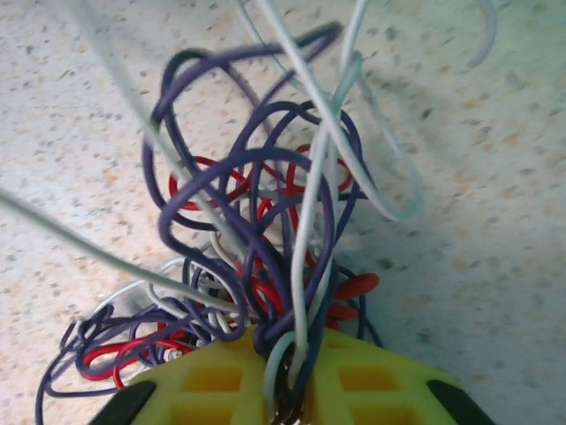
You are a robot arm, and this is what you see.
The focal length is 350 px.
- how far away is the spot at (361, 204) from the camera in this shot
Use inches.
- 4.3 in
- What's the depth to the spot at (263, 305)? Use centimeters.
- 7.2 cm
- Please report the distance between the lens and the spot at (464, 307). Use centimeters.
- 10.0 cm
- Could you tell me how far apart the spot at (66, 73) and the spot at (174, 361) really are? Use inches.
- 5.4 in
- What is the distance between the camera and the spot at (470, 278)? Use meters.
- 0.101 m
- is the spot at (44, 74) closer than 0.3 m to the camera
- yep
